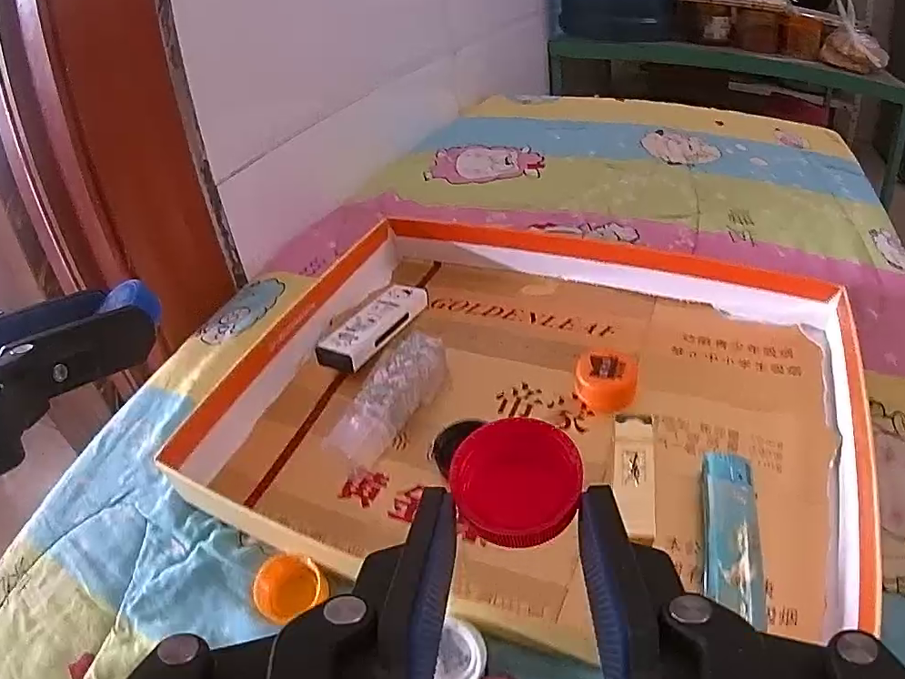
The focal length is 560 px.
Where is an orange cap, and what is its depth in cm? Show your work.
Pixel: (606, 379)
Edges: (575, 382), (638, 382)
Size in pixels = 638 - 575 = 63 px
True size: about 3.0 cm
Distance from the camera = focal length * true size / size in pixels = 560 * 3.0 / 63 = 26.7 cm
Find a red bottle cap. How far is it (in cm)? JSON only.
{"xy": [517, 483], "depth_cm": 12.5}
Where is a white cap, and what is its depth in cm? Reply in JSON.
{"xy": [458, 661], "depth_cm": 17.4}
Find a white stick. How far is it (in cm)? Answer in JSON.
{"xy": [372, 329], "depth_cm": 29.7}
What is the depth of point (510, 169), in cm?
50.9
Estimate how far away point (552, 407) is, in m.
0.267
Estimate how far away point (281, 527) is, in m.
0.188
